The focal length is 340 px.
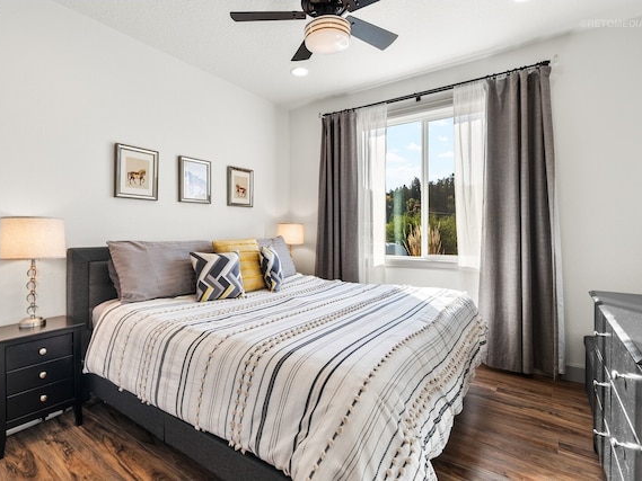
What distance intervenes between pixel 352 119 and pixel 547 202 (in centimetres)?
204

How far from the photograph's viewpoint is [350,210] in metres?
3.77

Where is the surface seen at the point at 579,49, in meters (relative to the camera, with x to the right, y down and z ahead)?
(2.01, -1.50, 2.74)

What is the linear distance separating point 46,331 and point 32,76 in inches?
65.3

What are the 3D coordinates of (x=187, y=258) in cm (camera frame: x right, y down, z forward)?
(-103, 14, 257)

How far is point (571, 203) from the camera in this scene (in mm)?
2785

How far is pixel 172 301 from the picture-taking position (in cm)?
225

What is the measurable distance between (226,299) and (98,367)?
838 mm

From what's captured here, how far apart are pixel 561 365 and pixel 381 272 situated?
1.67 metres

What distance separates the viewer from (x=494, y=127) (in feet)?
9.74

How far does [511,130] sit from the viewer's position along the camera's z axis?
2.87 meters

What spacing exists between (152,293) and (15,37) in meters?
1.85

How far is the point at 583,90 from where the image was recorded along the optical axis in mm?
2725

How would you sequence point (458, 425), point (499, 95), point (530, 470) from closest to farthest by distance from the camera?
point (530, 470) < point (458, 425) < point (499, 95)

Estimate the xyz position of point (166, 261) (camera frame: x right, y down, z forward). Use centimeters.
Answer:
(-113, 16, 243)

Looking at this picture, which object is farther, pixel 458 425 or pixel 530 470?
pixel 458 425

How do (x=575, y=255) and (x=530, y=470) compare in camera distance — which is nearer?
(x=530, y=470)

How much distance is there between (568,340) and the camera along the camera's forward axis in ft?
9.29

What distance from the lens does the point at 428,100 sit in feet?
11.2

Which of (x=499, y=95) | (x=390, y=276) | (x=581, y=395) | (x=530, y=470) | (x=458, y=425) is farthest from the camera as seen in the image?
(x=390, y=276)

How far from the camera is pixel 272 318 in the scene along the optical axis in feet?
5.98

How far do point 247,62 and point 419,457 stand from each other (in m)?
3.25

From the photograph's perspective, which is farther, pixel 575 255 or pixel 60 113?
pixel 575 255
